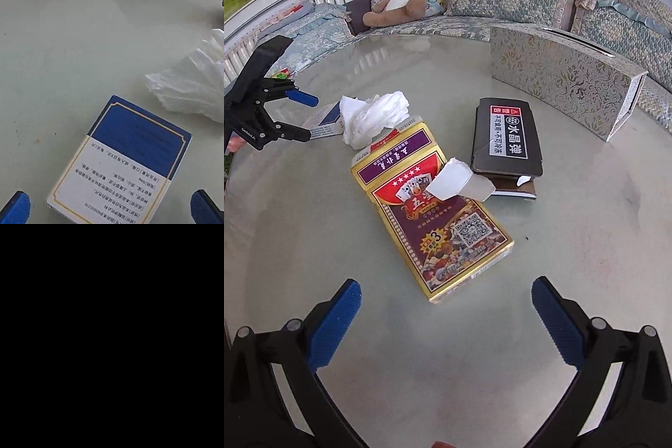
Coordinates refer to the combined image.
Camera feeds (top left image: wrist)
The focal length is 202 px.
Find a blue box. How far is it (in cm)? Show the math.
Pixel: (121, 170)
Endpoints: (80, 147), (163, 197)
Span in the image = √((163 − 80)² + (197 − 147)²) = 97 px
Real span ≈ 5.9 cm
Depth = focal length × real span ÷ span in the image = 202 × 5.9 ÷ 97 = 12.3 cm
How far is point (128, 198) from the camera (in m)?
0.111
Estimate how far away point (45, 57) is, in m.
0.182
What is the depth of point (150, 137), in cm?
12.4
